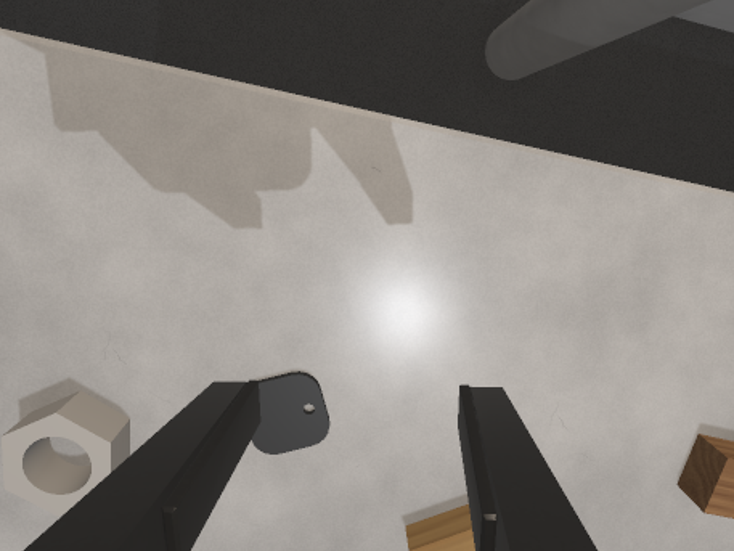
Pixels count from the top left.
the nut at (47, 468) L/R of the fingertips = left
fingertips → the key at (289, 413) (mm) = 96
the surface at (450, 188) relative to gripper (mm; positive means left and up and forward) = (-22, 33, 90)
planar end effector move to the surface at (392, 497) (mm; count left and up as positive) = (-2, -82)
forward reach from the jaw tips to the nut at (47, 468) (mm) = 65
